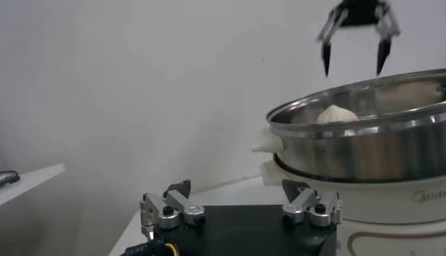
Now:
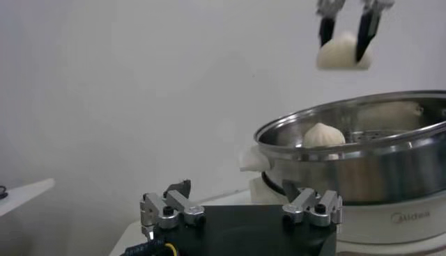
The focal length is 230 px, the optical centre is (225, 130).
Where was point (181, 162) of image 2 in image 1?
[189, 149]
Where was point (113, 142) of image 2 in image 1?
[122, 129]
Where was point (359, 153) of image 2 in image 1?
[377, 128]
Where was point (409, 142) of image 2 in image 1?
[431, 117]
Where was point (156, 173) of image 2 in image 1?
[164, 160]
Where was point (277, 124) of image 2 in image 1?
[290, 107]
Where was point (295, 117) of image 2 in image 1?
[308, 99]
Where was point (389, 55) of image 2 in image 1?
[405, 38]
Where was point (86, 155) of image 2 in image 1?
[95, 141]
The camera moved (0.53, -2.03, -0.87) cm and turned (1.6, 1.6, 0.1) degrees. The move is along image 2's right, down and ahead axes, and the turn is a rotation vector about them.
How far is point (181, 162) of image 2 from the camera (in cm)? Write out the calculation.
Match in image 1: (189, 149)
Lens distortion: small
Without the rotation = (189, 149) rotated by (-1.6, -1.6, -0.1) degrees = (182, 156)
Parallax in y = 156 - 162 = -6 px, too small to triangulate
Depth by eye ≈ 67.6 cm
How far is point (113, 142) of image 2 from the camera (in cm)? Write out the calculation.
Match in image 1: (122, 129)
Lens distortion: small
Without the rotation = (122, 129) rotated by (-1.6, -1.6, -0.1) degrees = (114, 136)
Parallax in y = 136 - 142 = -6 px, too small to triangulate
Depth by eye ≈ 65.3 cm
